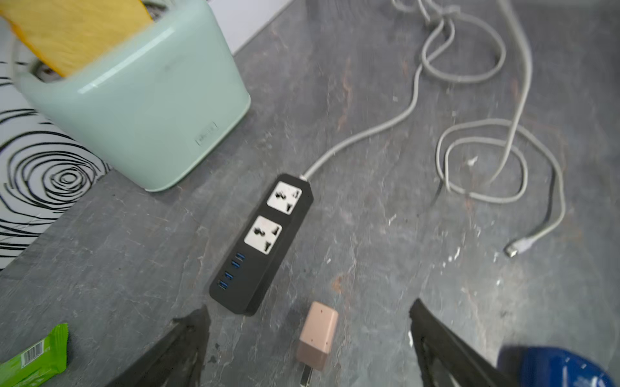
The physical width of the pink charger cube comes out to 2.8 cm.
